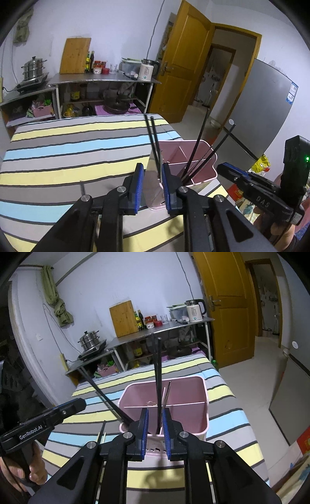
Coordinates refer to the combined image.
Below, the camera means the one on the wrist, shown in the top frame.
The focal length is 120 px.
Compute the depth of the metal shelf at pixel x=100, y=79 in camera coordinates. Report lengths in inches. Roughly 36.5 in.
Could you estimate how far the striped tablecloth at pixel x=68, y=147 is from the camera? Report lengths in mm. It's about 312 mm away.
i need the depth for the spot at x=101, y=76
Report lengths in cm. That's 102.2 cm.
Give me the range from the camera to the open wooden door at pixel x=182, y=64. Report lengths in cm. The depth is 137.8 cm.
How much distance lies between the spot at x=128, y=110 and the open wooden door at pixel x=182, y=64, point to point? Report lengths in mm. 963 mm
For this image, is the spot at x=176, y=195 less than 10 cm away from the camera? Yes.
